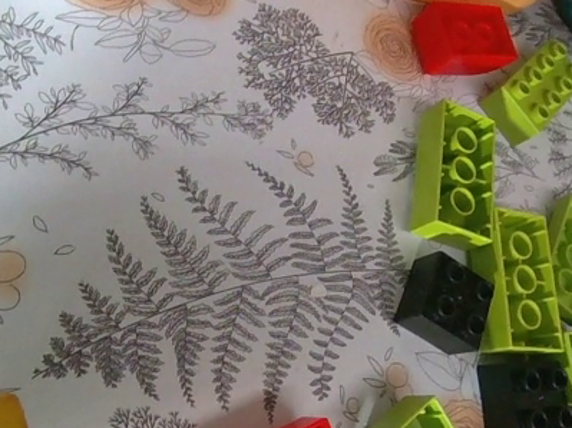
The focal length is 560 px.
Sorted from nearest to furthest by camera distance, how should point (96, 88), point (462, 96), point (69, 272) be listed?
point (69, 272) < point (96, 88) < point (462, 96)

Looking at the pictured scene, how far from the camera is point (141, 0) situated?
9.31 inches

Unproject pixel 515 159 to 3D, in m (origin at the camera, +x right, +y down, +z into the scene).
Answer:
(0.125, -0.030, 0.301)

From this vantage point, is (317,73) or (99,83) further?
(317,73)

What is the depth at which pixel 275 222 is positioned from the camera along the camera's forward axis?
0.759ft

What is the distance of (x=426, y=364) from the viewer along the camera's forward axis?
0.240m

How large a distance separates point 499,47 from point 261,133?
0.140 meters

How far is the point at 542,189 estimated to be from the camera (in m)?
0.303

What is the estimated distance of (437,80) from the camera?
0.968 ft

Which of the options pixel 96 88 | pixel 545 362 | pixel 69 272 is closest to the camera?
pixel 69 272

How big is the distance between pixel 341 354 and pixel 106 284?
0.096 meters

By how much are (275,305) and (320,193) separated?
0.054m

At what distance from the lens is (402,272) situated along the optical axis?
0.250m

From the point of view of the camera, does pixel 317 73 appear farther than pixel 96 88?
Yes

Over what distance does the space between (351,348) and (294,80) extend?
122 millimetres

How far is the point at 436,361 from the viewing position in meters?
0.242

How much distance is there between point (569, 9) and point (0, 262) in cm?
35.0

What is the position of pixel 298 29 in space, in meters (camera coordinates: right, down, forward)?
(0.006, -0.088, 0.267)

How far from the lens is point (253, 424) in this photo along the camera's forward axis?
8.00 inches

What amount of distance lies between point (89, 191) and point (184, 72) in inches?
2.60

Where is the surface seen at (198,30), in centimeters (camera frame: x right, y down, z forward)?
(-3.8, -8.0, 24.4)

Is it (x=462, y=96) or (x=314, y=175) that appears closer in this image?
(x=314, y=175)

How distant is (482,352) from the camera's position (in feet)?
0.830
